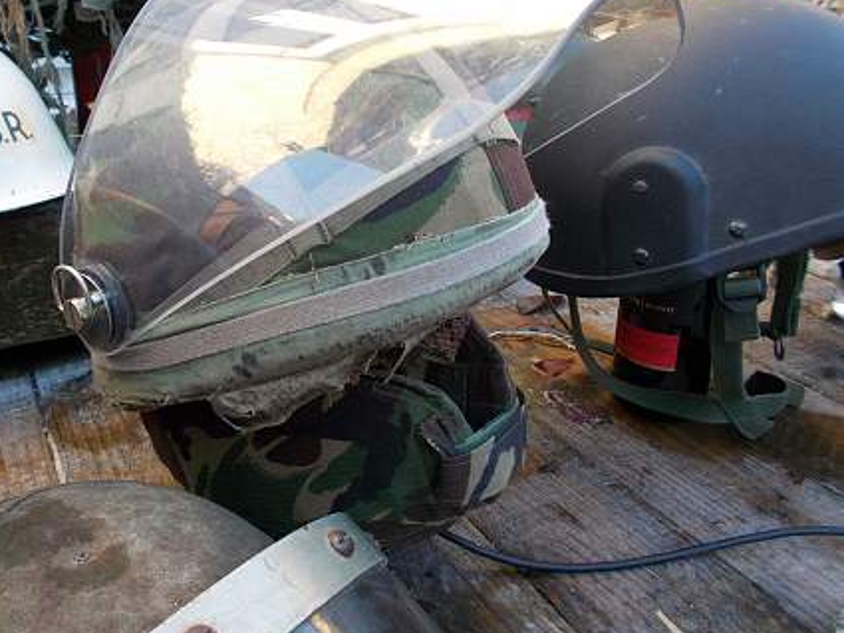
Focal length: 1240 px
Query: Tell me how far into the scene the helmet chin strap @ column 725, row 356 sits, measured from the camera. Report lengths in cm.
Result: 79.5 cm
